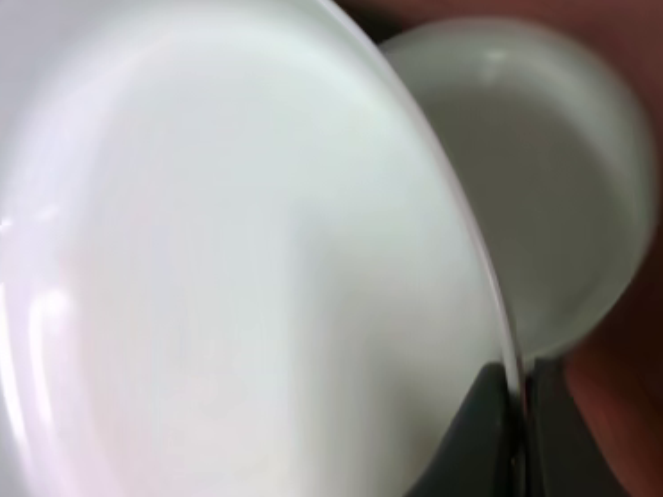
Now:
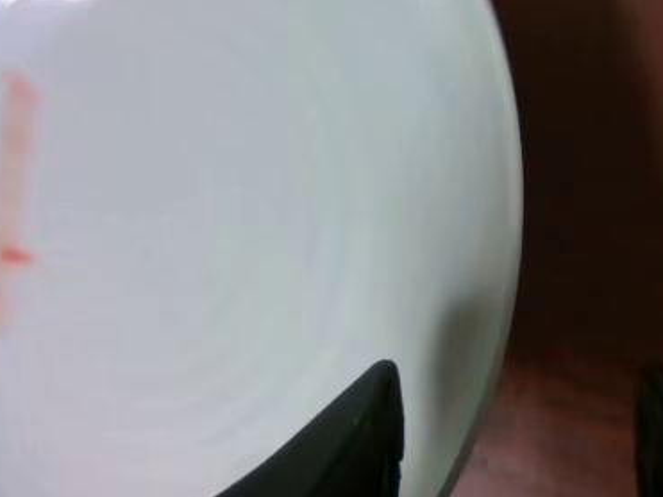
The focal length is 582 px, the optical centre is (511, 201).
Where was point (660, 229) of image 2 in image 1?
[657, 237]
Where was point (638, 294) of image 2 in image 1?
[651, 262]
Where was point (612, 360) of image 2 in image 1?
[644, 287]
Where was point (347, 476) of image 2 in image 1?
on the gripper
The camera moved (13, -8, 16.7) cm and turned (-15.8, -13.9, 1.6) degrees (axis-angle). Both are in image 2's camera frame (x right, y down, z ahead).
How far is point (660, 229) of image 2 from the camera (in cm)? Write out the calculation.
Match in image 1: (657, 237)
Lens distortion: small
Corrected for the turn = (657, 237) rotated by (15.8, 13.9, -1.6) degrees = (825, 62)
Shift in y = 62 - 229 = -167 px
Pixels from centre = 62 - 201 = -139 px
Depth = (focal length × move down - pixels from centre × move ahead) / shift = (582 × (-8) - (-139) × 16.7) / (-167) = (-4656 - (-2321.3)) / (-167) = -2334.7 / (-167) = 14.0 cm
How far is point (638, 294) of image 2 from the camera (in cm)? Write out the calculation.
Match in image 1: (651, 262)
Lens distortion: small
Corrected for the turn = (651, 262) rotated by (15.8, 13.9, -1.6) degrees = (816, 91)
Shift in y = 91 - 294 = -203 px
Pixels from centre = 91 - 201 = -110 px
Depth = (focal length × move down - pixels from centre × move ahead) / shift = (582 × (-8) - (-110) × 16.7) / (-203) = (-4656 - (-1837)) / (-203) = -2819 / (-203) = 13.9 cm
